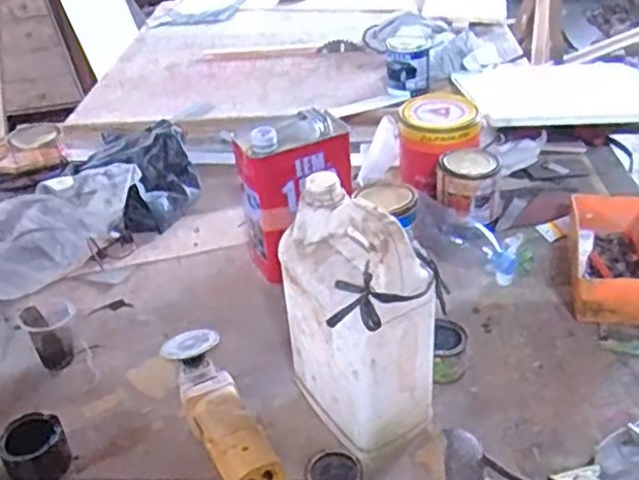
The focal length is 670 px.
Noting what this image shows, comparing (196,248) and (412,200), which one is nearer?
(412,200)

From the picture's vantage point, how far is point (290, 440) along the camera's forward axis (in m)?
0.856

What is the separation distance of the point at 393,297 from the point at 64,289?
700mm

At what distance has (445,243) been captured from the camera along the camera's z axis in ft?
3.702

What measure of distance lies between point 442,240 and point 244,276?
0.341 meters

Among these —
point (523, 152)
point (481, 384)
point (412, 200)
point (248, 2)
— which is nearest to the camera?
point (481, 384)

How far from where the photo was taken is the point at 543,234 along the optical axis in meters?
1.150

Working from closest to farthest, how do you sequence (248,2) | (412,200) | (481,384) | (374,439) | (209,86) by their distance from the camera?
(374,439), (481,384), (412,200), (209,86), (248,2)

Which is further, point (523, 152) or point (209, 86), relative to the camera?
point (209, 86)

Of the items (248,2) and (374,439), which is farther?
(248,2)

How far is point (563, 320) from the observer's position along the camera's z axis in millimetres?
972

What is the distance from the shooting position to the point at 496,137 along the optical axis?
1320mm

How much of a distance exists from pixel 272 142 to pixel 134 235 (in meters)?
0.383

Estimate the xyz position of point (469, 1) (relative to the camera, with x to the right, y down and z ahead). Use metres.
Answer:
(0.510, -0.812, 2.277)

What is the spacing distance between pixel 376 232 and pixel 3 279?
2.478 feet

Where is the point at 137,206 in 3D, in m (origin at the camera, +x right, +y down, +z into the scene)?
(-0.328, -0.060, 1.227)

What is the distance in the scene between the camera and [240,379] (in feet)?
3.155

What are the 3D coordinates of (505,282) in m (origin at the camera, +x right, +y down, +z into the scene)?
(0.293, 0.067, 1.054)

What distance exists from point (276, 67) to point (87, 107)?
1.711ft

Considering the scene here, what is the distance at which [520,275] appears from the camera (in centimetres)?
107.2

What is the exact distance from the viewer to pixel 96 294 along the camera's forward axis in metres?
1.136

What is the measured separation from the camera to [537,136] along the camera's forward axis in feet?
4.403

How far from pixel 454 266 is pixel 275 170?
344mm
